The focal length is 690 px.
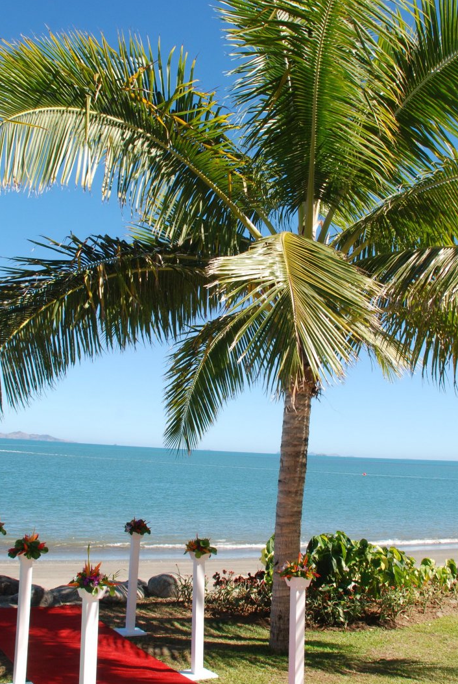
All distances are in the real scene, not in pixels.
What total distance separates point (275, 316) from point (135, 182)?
9.36ft

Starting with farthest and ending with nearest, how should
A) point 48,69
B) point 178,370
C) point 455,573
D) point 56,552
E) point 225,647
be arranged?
point 56,552
point 455,573
point 178,370
point 225,647
point 48,69

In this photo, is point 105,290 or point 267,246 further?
point 105,290

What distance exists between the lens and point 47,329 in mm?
6683

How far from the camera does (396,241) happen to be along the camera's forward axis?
7.17m

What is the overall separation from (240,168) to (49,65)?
2041 mm

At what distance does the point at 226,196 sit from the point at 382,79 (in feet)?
5.93

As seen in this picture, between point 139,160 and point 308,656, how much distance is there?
5211mm

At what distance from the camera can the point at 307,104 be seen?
5.85m

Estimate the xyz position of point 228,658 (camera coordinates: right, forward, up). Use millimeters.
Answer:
(-8, 7052, -3110)

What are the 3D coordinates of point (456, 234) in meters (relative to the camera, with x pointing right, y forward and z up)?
(2.19, 6.59, 1.03)

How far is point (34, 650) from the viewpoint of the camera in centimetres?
696

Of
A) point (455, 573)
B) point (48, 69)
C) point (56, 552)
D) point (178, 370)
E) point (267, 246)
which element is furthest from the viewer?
point (56, 552)

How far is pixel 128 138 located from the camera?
6.34m

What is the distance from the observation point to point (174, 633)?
26.3 feet

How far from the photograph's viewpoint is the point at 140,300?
22.9 ft

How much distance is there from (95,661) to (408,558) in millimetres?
6496

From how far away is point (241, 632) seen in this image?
27.0ft

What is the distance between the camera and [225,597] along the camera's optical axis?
935cm

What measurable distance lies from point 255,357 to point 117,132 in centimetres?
260

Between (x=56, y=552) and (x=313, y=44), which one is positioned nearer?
(x=313, y=44)

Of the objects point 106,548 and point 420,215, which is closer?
point 420,215

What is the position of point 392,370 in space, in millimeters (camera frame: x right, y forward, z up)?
(1823, 7721, -315)
